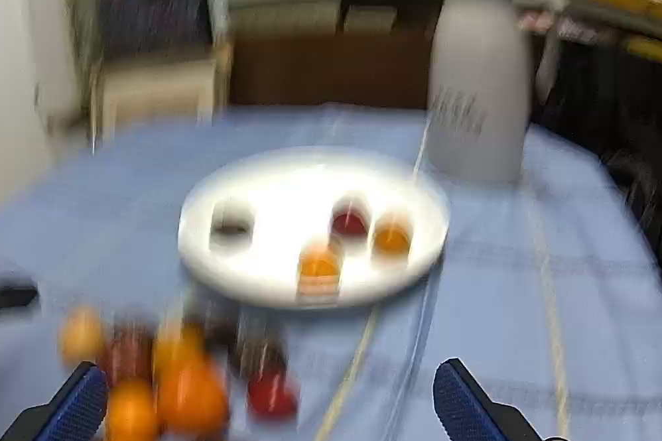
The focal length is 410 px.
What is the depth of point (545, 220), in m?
0.393
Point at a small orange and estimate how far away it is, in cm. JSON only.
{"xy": [131, 422], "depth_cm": 21.7}
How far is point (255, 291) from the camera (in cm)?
31.1
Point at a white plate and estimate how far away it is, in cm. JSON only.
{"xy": [289, 191], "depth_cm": 47.9}
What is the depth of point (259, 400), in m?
0.234
